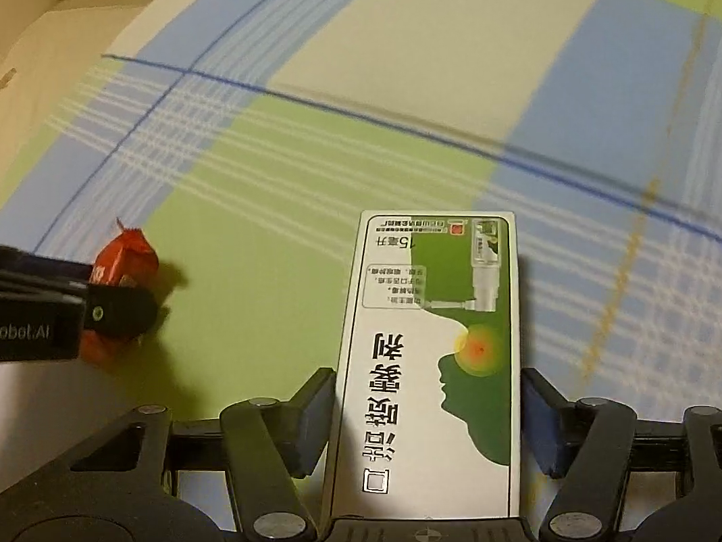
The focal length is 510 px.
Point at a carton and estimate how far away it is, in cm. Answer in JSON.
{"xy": [426, 409], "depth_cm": 12.3}
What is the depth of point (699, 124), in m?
0.219
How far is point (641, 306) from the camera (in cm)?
17.9
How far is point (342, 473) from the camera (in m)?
0.115
